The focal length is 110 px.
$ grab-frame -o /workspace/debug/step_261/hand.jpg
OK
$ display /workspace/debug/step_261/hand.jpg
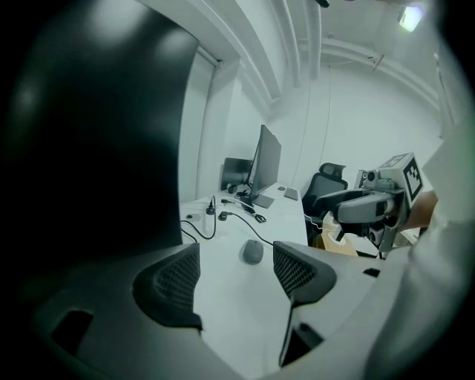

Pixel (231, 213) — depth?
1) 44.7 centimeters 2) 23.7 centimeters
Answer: 1) 44.7 centimeters
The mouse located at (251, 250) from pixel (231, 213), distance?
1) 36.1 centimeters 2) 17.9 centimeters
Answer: 2) 17.9 centimeters
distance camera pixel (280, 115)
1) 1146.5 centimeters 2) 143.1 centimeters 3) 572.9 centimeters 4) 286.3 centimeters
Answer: 2) 143.1 centimeters
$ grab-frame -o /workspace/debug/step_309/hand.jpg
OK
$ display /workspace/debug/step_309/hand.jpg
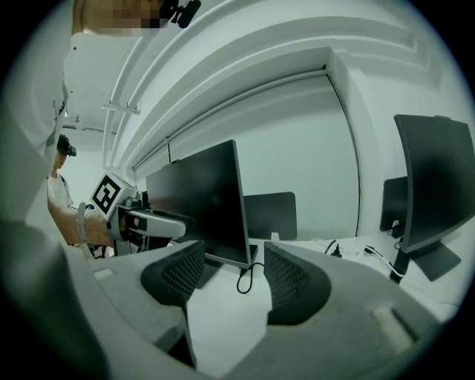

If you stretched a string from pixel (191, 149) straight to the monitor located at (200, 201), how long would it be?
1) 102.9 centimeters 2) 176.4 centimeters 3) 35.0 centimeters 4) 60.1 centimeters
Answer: 1) 102.9 centimeters
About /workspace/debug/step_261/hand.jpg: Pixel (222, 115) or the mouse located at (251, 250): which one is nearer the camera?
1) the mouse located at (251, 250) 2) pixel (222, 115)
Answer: 1) the mouse located at (251, 250)
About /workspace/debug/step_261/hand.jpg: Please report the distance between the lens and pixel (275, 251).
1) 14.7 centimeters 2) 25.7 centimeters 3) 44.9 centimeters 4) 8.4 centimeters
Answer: 4) 8.4 centimeters
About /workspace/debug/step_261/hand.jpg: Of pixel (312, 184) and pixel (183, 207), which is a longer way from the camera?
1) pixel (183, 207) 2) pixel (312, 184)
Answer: 2) pixel (312, 184)
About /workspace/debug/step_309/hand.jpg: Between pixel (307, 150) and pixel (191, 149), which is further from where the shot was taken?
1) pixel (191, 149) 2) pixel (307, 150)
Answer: 1) pixel (191, 149)
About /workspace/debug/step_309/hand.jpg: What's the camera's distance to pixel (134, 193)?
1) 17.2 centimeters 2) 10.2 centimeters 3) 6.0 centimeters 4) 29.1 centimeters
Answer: 1) 17.2 centimeters
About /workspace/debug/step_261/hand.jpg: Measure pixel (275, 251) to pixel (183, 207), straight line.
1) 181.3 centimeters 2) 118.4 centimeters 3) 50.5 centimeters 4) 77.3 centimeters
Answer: 3) 50.5 centimeters
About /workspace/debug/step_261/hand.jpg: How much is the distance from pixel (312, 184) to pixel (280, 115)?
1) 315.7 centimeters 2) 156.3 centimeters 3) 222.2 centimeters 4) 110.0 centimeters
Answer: 4) 110.0 centimeters
